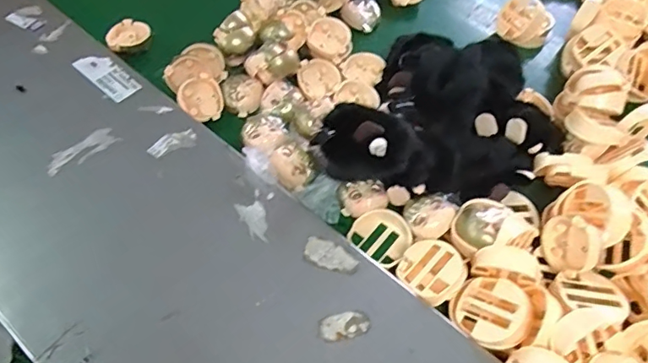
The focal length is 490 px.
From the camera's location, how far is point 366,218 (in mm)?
468

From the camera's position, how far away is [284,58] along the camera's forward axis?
1.750ft

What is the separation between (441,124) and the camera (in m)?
0.485

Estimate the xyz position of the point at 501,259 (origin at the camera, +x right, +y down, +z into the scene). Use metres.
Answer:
(0.146, 0.064, 0.404)

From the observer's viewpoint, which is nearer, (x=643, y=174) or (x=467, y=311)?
(x=467, y=311)

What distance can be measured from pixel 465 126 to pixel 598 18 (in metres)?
0.233

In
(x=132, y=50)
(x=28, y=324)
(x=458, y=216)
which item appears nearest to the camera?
(x=28, y=324)

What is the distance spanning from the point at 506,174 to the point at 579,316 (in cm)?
14.9

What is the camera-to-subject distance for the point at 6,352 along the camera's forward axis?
2.150 ft

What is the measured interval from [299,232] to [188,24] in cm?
41.0

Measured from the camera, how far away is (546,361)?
366 mm

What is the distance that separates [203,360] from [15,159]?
26.6cm

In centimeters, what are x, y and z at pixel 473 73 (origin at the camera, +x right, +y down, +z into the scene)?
(14.8, -10.7, 48.9)

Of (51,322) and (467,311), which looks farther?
(467,311)

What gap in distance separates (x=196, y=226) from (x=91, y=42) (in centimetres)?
25.9

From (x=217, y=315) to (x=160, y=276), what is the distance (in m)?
0.060

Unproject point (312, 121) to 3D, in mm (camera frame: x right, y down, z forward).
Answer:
(-13, -62, 511)

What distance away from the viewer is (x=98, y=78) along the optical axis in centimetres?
50.7

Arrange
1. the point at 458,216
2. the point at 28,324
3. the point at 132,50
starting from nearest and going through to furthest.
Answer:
the point at 28,324 → the point at 458,216 → the point at 132,50

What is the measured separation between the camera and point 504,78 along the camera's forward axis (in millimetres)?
525

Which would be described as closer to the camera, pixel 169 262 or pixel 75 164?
pixel 169 262

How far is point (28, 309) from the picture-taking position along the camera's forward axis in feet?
1.246

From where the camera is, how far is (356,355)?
0.380m
